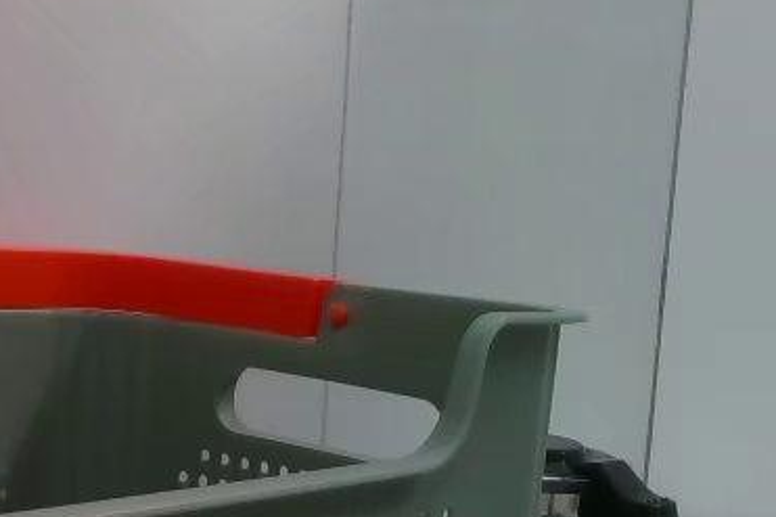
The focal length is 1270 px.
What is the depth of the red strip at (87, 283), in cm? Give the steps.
Physical size: about 2.3 cm
Endpoints: (86, 307), (89, 251)
Size in pixels = sqrt((89 - 86)^2 + (307 - 251)^2) = 56 px
Depth = focal length * physical size / size in pixels = 1270 * 2.3 / 56 = 52.2 cm
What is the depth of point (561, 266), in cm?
85.2
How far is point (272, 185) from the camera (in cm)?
62.5
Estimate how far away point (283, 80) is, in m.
0.622
